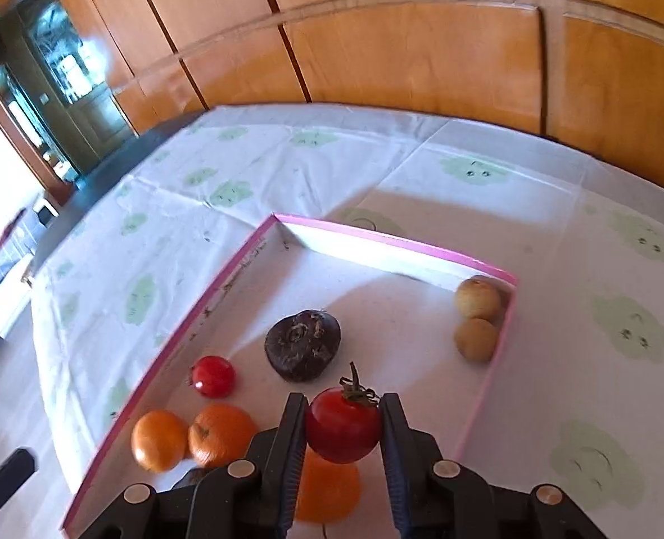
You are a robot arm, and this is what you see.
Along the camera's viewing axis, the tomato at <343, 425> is 9.9 centimetres out.
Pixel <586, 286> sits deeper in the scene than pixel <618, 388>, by 4.7 centimetres.
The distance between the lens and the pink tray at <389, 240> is 21.8 centimetres.
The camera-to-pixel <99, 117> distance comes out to 319.5 centimetres.
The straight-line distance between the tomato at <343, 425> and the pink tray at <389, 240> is 14.0 centimetres.
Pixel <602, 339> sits 16.2 centimetres from the camera.
